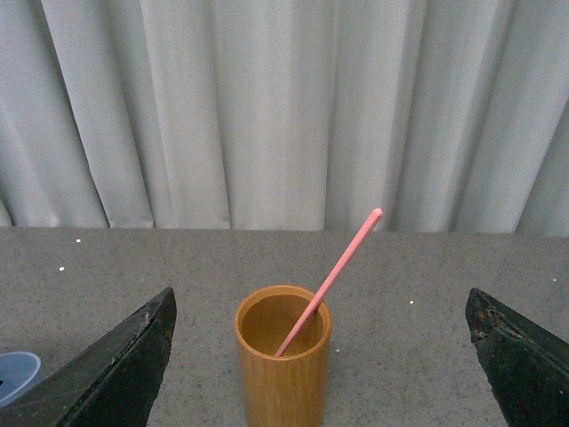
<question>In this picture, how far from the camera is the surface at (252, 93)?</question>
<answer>53.5 cm</answer>
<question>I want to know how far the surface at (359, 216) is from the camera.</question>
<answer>64.6 cm</answer>
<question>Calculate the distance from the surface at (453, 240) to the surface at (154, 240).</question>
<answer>52.1 cm</answer>
